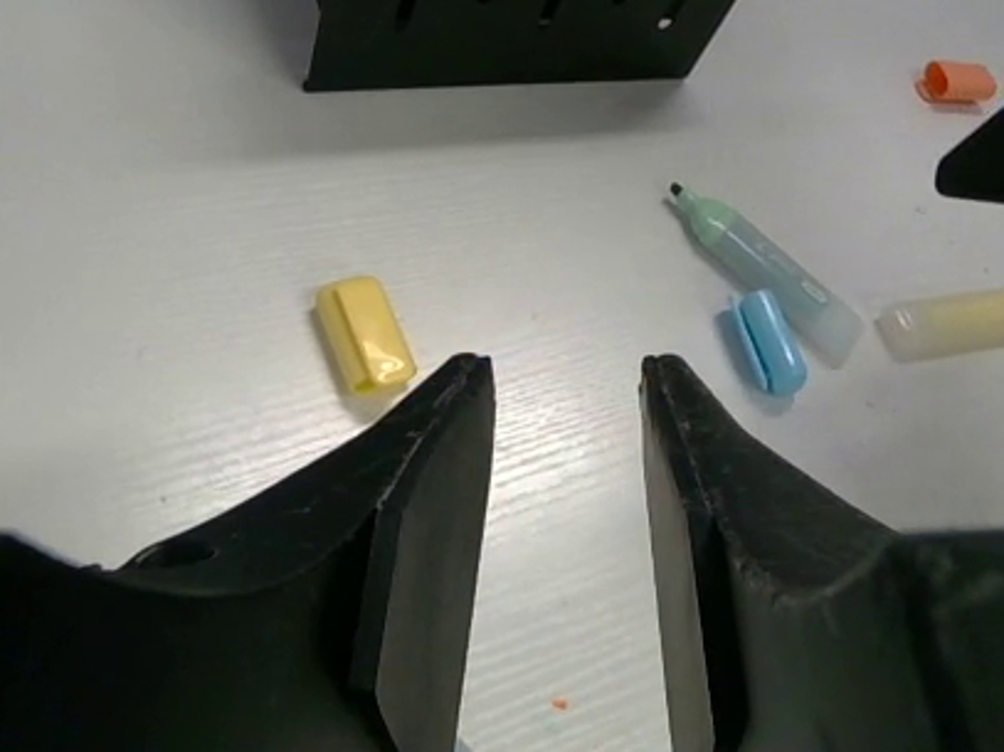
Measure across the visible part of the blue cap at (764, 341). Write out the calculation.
True size ≈ 4.3 cm
Endpoints: (744, 296), (789, 395)
Size in pixels = √((789 − 744)² + (395 − 296)²) = 109 px
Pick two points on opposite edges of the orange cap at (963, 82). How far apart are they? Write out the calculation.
True size ≈ 4.5 cm
Endpoints: (918, 82), (995, 82)
Size in pixels = 995 − 918 = 77 px
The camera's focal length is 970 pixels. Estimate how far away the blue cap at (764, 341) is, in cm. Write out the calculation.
Distance from the camera = focal length × true size ÷ size in pixels = 970 × 4.3 ÷ 109 = 38.3 cm
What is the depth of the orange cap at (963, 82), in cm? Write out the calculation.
Distance from the camera = focal length × true size ÷ size in pixels = 970 × 4.5 ÷ 77 = 56.7 cm
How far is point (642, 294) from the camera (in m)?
0.390
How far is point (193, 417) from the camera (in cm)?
29.6
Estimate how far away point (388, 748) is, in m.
0.085
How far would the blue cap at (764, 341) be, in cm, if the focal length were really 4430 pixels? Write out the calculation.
Distance from the camera = focal length × true size ÷ size in pixels = 4430 × 4.3 ÷ 109 = 174.8 cm
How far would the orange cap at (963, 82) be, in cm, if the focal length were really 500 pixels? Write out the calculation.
Distance from the camera = focal length × true size ÷ size in pixels = 500 × 4.5 ÷ 77 = 29.2 cm
